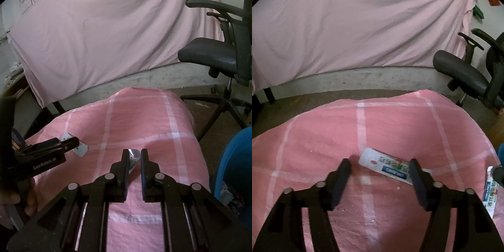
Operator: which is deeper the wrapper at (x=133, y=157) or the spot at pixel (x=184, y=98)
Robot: spot at pixel (x=184, y=98)
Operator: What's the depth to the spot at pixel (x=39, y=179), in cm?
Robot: 15.9
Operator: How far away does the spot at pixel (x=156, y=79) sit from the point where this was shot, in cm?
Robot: 98.0
